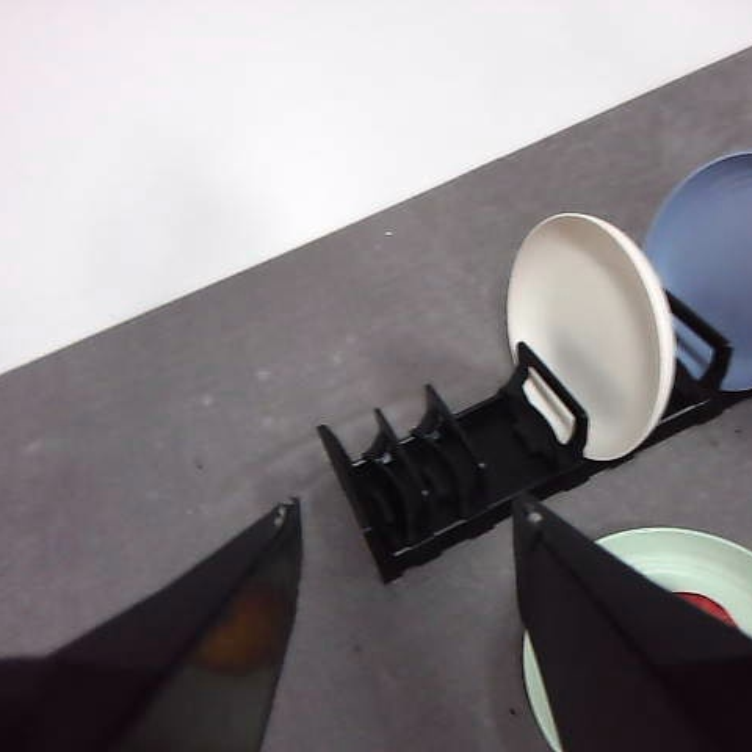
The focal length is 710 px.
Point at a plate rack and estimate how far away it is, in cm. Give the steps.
Position in the image: (459, 469)
Endpoints: (521, 344), (588, 479)
Apparent size = √((588 - 521)² + (479 - 344)²) = 151 px
Physical size ≈ 13.0 cm
Depth = focal length × physical size / apparent size = 710 × 13.0 / 151 = 61.1 cm
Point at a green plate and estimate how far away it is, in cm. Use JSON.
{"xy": [749, 567], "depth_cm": 50.8}
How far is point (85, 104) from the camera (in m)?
0.719
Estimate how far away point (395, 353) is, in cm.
75.6
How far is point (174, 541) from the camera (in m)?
0.646
